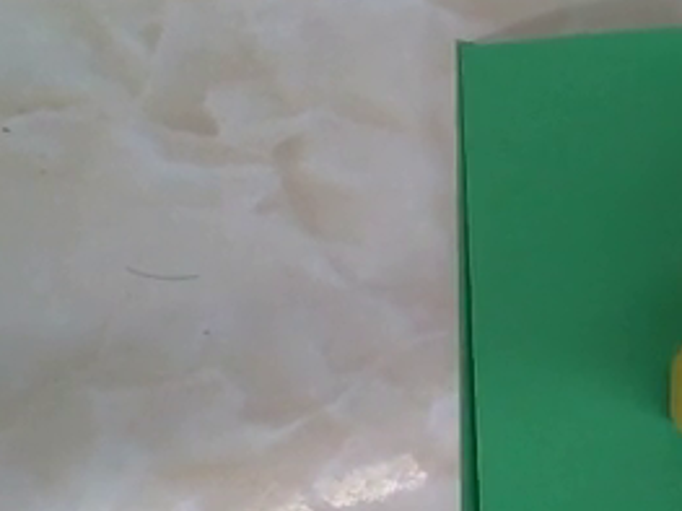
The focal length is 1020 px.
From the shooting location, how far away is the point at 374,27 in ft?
0.764

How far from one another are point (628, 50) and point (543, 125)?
2.9cm

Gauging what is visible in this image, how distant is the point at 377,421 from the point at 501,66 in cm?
9.0

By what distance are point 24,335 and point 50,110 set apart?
44 millimetres

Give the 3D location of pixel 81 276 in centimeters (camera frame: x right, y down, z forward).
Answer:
(-4.8, 0.4, 19.5)

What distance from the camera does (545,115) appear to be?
0.778 feet

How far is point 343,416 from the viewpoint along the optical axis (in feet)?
0.677

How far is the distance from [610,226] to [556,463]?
55 mm

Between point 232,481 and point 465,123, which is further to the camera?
point 465,123

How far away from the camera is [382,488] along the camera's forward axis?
205 millimetres

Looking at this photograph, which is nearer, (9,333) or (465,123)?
(9,333)

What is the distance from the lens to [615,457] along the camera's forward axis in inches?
8.53

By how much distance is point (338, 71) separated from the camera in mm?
226

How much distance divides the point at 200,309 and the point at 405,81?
0.072m

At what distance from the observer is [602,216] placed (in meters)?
0.231

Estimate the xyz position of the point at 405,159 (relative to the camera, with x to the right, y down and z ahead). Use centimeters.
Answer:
(1.5, -2.1, 22.7)

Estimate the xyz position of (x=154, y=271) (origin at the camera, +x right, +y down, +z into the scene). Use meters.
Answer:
(-0.035, 0.003, 0.200)

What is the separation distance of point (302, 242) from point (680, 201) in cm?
8.9

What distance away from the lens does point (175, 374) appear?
0.196 metres

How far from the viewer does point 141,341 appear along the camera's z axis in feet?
0.641
